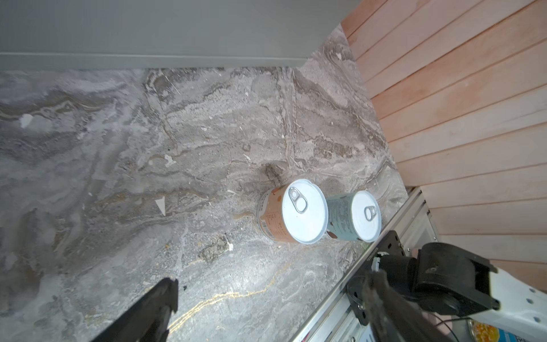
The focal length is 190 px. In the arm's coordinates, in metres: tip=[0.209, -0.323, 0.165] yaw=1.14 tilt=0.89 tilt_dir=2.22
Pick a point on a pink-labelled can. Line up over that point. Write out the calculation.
Pink-labelled can: at (291, 209)
Where the gripper would land: (198, 259)
Offset right in the picture ≈ 0.089 m
Offset up in the picture ≈ 0.052 m
Picture right, in the arm's axes = (cos(yaw), sin(yaw)) = (cos(1.14), sin(1.14)) = (0.418, 0.909)
Picture up, in the arm's axes = (-sin(yaw), cos(yaw)) = (-0.909, 0.418)
Move = offset right · picture right + offset up · picture up = 0.089 · (0.418, 0.909) + 0.052 · (-0.909, 0.418) = (-0.010, 0.103) m
New position = tip + move = (0.209, -0.323) + (-0.010, 0.103) = (0.199, -0.220) m
Distance to move = √((-0.010)² + 0.103²) = 0.103 m
Already lined up (within 0.02 m)? 0.103 ≥ 0.02, so no
